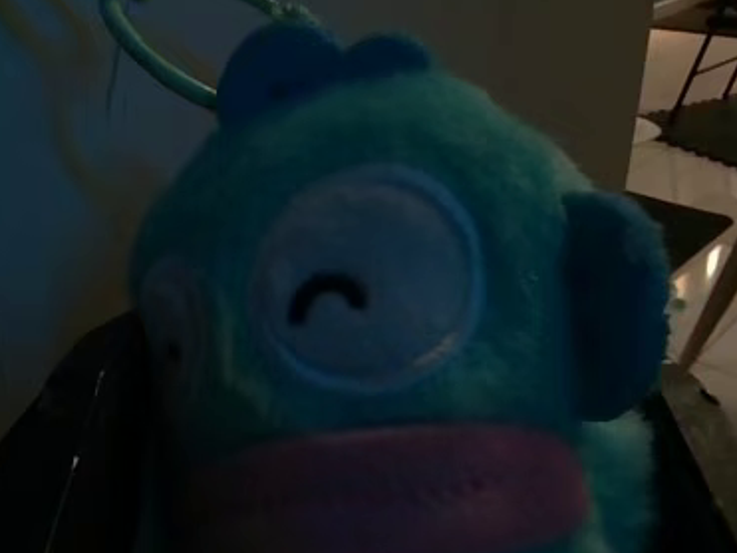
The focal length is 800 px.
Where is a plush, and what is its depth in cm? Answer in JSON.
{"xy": [386, 418], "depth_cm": 7.2}
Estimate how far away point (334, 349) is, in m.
0.07
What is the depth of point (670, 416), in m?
0.08
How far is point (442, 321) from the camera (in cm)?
7.5
